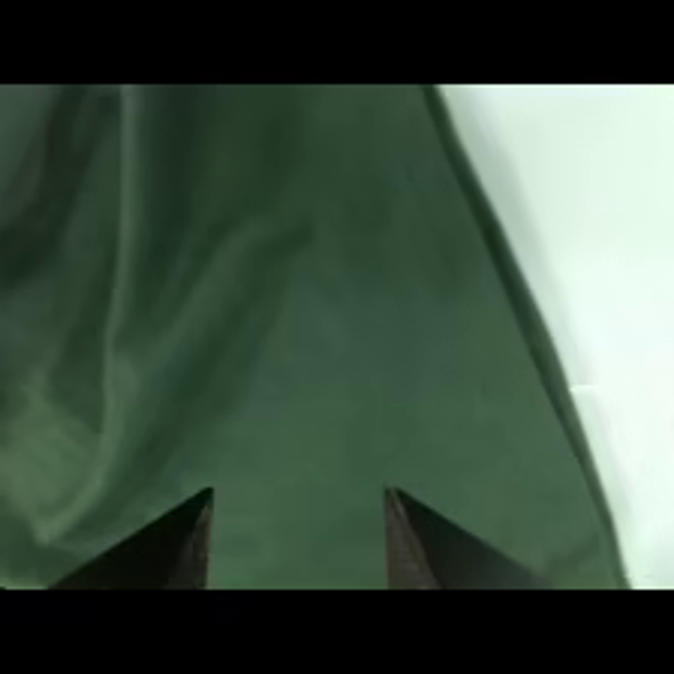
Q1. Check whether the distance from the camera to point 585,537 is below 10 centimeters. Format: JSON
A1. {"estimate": false}

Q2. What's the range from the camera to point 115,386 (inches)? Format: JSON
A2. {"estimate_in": 12.2}

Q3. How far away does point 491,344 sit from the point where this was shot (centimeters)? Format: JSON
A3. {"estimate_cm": 24.3}

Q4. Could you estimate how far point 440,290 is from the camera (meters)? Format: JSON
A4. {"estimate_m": 0.247}

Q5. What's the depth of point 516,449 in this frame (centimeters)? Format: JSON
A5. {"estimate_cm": 25.1}

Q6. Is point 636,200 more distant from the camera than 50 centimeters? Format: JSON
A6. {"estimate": false}

